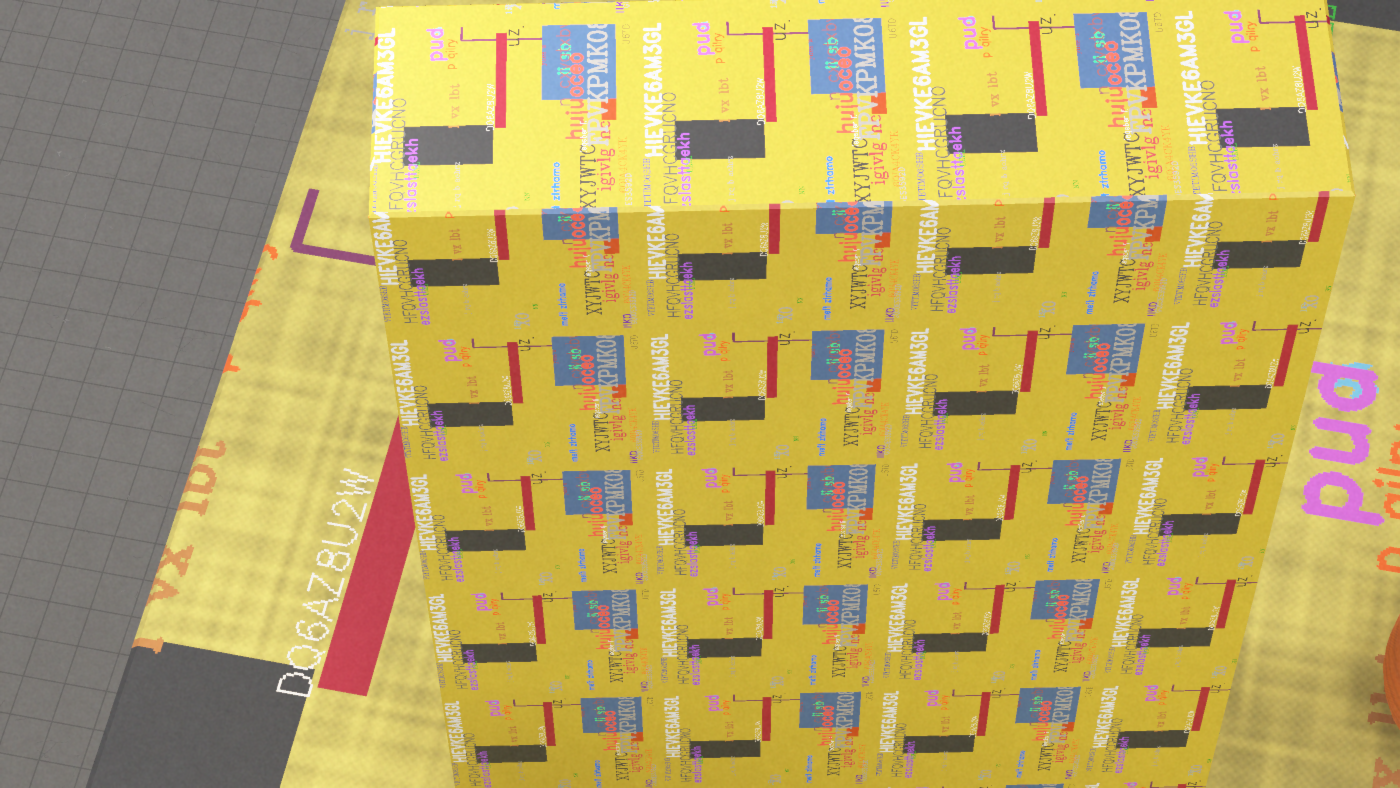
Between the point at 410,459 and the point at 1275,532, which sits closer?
the point at 410,459

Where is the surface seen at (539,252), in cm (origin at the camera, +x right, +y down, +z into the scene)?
(-3.2, -2.8, 70.5)

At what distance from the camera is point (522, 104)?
0.707 metres

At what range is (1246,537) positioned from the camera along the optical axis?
0.807m

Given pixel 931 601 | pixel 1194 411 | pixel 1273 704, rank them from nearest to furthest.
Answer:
pixel 1194 411
pixel 931 601
pixel 1273 704

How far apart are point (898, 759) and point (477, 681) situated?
0.374 feet

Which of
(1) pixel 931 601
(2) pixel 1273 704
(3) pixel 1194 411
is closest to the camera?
(3) pixel 1194 411

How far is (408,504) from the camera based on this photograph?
982 mm

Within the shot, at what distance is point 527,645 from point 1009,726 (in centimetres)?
12.7

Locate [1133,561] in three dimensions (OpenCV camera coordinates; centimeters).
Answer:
(9.9, 3.8, 81.5)

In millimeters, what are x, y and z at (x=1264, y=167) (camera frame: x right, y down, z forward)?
(111, -44, 697)

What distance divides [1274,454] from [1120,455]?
0.034m

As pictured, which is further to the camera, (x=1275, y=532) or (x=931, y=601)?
(x=1275, y=532)

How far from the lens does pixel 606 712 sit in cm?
87.4

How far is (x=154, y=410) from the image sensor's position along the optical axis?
5.669 ft

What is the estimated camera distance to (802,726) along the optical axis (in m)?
0.882

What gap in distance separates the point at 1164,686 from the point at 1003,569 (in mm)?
74

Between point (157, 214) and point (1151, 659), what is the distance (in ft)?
3.348

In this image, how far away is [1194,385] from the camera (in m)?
0.752

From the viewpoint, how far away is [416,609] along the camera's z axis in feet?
3.164

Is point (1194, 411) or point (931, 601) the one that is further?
point (931, 601)

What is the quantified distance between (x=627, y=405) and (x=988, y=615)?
0.416 feet

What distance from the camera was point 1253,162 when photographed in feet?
2.291
